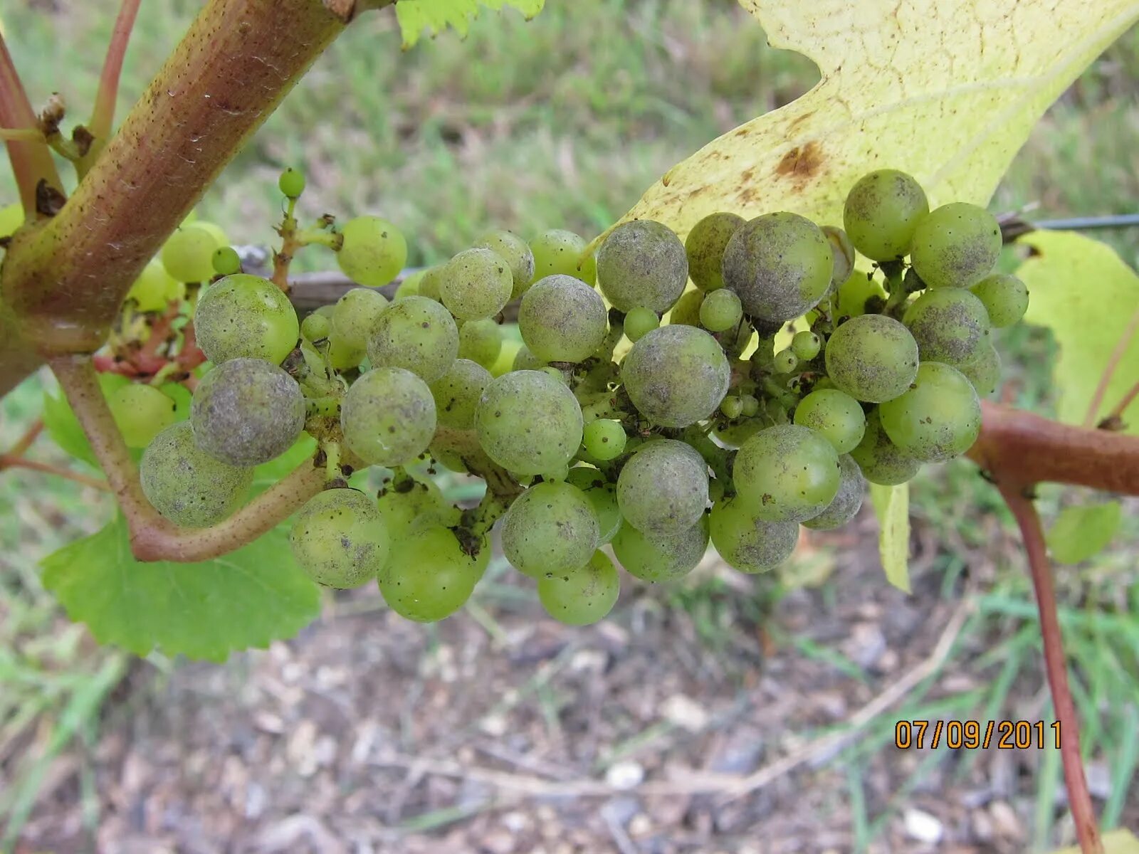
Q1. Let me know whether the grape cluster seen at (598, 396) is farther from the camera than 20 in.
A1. no

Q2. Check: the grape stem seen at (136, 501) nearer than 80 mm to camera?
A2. no

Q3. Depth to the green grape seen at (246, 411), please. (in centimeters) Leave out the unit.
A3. 15.0

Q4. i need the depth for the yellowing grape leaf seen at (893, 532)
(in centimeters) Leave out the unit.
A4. 22.1

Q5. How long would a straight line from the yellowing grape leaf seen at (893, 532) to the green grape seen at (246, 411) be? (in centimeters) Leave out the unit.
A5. 11.2

